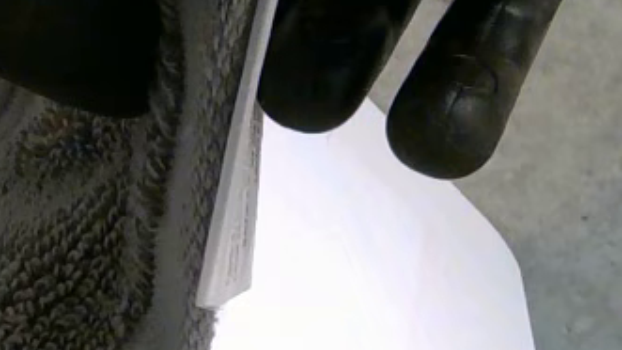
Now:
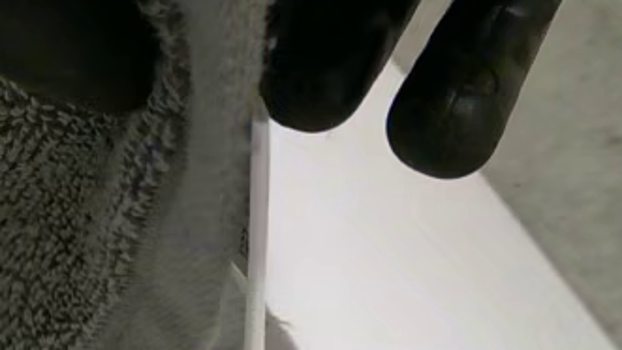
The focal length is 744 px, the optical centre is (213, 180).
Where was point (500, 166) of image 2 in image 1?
hidden
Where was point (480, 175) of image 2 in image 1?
hidden
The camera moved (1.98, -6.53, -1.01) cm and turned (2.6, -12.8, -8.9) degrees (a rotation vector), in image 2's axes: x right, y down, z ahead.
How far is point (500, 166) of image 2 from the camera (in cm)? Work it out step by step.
Same point in image 1: hidden, so can't triangulate
Depth by eye ≈ 66.7 cm
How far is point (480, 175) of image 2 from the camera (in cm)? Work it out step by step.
Same point in image 1: hidden, so can't triangulate
Depth by eye ≈ 66.7 cm
